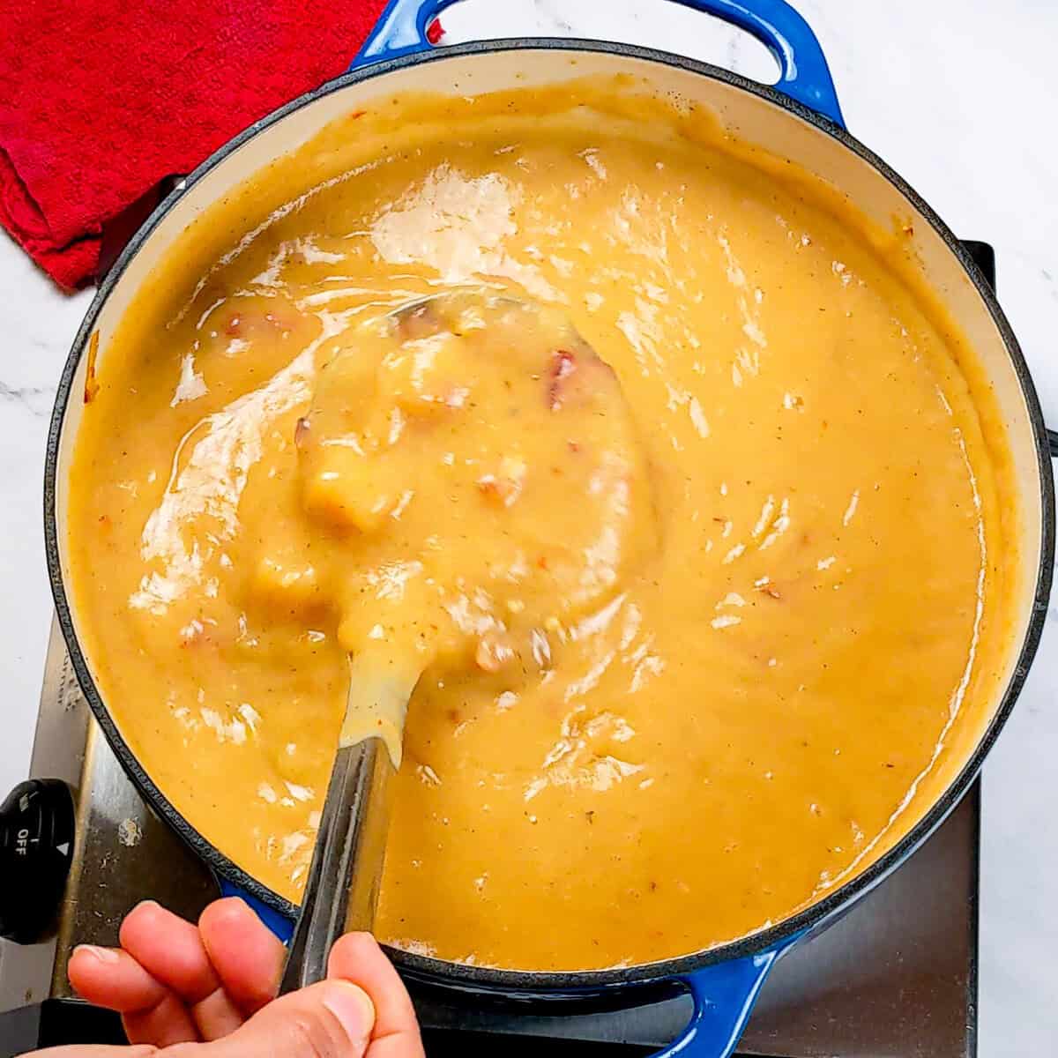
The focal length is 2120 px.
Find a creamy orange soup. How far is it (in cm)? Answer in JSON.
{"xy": [562, 704], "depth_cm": 60.1}
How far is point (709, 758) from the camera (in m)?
0.60
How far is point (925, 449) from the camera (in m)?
0.65
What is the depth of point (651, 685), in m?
0.60
